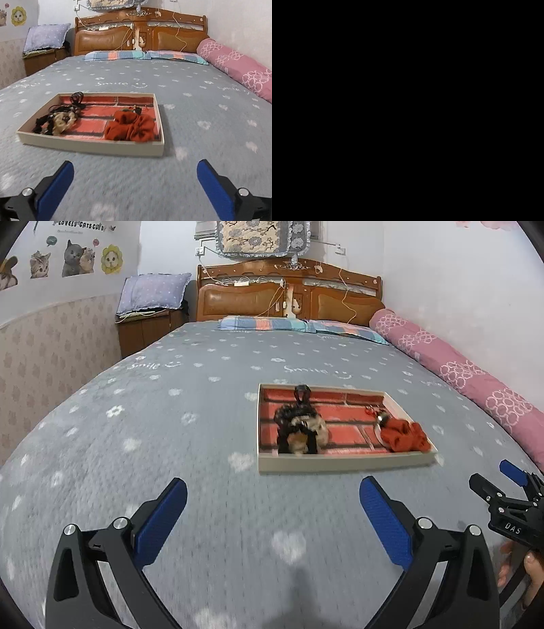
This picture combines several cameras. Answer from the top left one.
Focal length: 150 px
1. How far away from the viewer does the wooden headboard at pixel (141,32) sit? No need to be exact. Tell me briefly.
The depth is 170 cm.
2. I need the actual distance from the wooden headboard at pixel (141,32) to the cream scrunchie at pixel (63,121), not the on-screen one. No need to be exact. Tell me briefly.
172 cm or so.
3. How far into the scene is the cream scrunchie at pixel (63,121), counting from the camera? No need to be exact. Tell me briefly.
Looks like 32 cm.
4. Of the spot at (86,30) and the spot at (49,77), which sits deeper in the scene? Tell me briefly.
The more distant is the spot at (86,30).
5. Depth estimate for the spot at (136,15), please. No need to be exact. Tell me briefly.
I'd say 169 cm.
